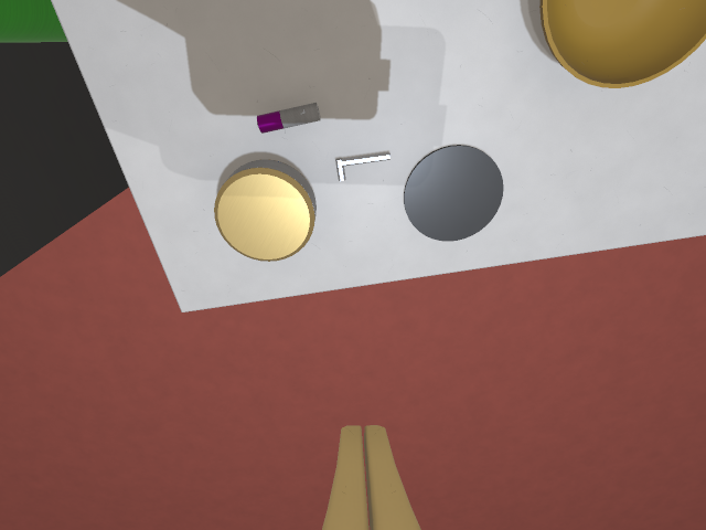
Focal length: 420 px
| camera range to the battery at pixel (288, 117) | 0.340 meters |
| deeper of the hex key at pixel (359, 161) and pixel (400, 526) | The hex key at pixel (359, 161) |
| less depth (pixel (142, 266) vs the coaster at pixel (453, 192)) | The coaster at pixel (453, 192) |
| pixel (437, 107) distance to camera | 0.352 meters |
